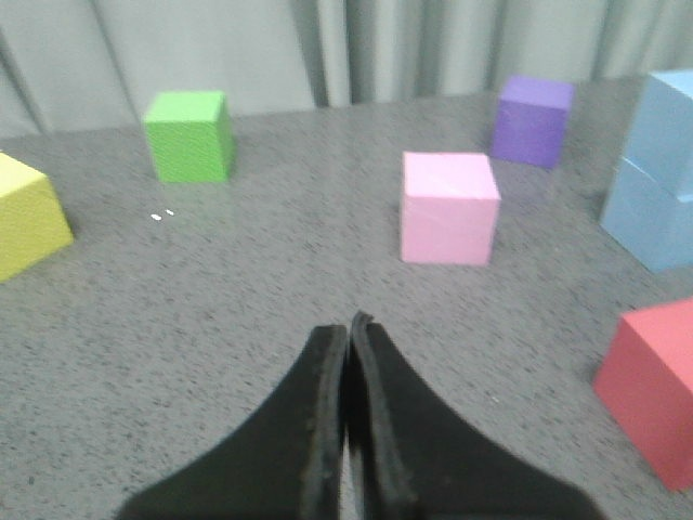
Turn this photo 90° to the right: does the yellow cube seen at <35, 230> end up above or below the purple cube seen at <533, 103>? above
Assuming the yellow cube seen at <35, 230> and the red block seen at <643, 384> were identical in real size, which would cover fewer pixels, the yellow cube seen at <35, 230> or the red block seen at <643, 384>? the yellow cube
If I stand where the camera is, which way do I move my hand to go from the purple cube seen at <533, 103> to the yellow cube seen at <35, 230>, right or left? left
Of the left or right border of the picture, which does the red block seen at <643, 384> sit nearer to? right
